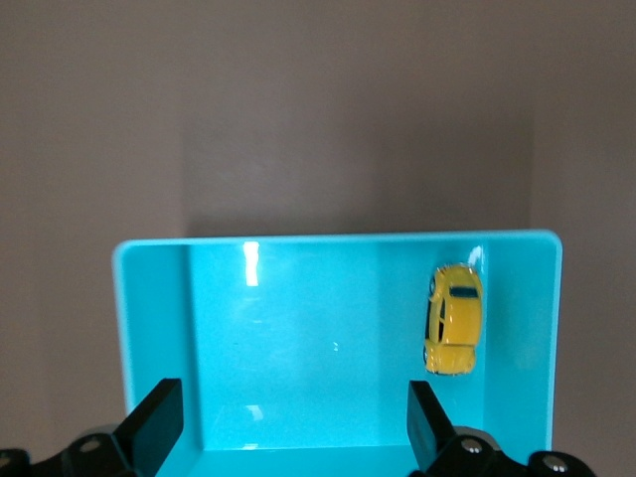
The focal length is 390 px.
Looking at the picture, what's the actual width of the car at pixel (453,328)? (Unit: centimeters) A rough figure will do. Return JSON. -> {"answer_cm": 4}
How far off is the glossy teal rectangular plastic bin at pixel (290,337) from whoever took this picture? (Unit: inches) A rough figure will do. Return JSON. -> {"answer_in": 15}
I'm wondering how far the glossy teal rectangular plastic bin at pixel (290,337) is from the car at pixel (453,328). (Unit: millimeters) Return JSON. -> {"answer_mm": 154}
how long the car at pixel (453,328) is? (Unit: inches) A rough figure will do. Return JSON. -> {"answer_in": 4}
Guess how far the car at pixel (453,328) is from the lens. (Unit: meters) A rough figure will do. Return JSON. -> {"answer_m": 0.32}
